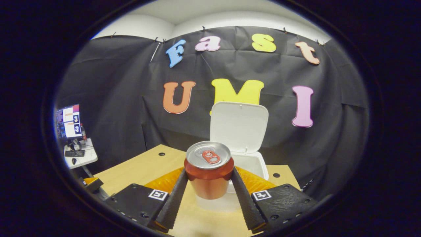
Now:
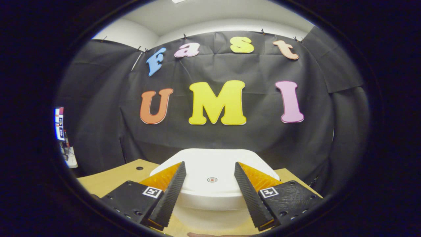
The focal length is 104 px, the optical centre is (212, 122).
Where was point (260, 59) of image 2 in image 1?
[282, 59]
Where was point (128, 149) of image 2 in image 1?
[150, 135]
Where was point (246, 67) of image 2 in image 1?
[266, 67]
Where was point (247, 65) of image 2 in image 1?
[268, 65]
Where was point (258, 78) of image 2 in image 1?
[277, 80]
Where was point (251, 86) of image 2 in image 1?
[270, 87]
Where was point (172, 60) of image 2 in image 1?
[193, 53]
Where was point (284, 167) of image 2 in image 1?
[287, 164]
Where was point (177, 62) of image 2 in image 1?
[198, 55]
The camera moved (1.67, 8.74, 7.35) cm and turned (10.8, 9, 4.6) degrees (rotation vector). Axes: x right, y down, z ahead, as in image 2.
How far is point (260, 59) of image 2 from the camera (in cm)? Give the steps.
Same point in image 1: (282, 59)
Lens distortion: too large to triangulate
Estimated depth ≈ 56.7 cm
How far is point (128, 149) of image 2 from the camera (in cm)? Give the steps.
Same point in image 1: (150, 135)
Lens distortion: too large to triangulate
Estimated depth ≈ 71.6 cm
